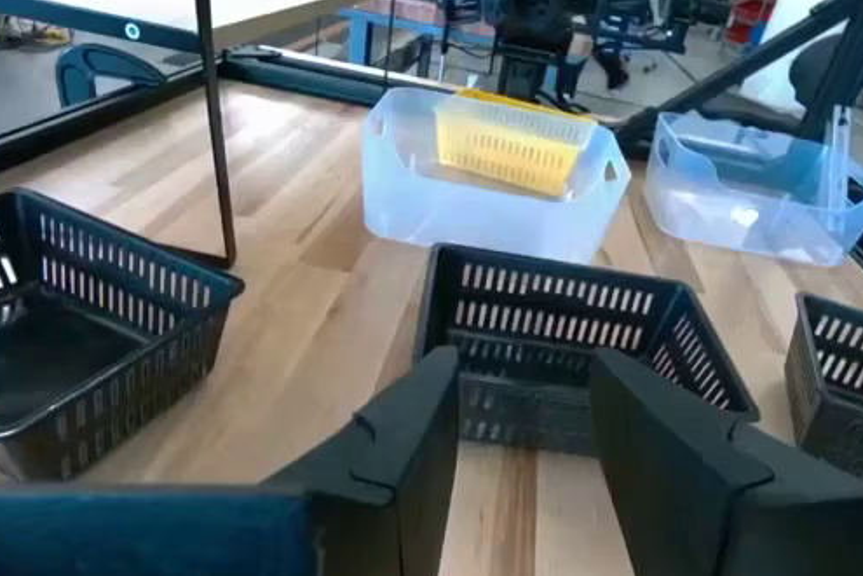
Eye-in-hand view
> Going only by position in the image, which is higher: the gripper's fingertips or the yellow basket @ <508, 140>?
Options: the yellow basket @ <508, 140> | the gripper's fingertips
the yellow basket @ <508, 140>
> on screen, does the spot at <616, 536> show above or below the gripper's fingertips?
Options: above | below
below
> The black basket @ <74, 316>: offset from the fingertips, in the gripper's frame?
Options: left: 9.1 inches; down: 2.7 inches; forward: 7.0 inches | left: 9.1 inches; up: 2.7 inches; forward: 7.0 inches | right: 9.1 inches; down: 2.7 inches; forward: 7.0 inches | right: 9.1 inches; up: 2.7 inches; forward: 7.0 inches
left: 9.1 inches; down: 2.7 inches; forward: 7.0 inches
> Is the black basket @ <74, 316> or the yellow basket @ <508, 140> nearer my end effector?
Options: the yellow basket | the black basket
the black basket
